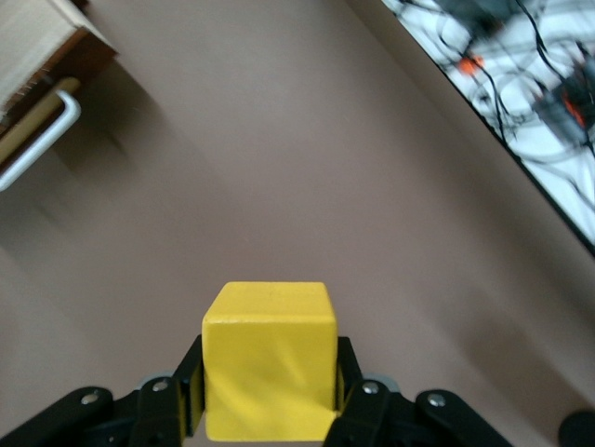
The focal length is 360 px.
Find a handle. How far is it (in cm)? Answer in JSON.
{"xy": [43, 145], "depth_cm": 45.3}
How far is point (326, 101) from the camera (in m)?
0.584
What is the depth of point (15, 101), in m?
0.408
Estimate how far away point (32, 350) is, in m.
0.618
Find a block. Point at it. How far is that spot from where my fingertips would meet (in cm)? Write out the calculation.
Where the fingertips would meet: pixel (276, 356), depth: about 16.4 cm
Block: pixel (271, 358), depth: about 13.4 cm
Forward = object depth - fingertip depth = 13.4 - 16.4 = -3.0 cm
Right of the fingertips: about 0.0 cm
Down from the fingertips: about -1.0 cm
Straight-line distance = sqrt(forward^2 + right^2 + down^2) = sqrt((-3.0)^2 + 0.0^2 + (-1.0)^2) = 3.2 cm
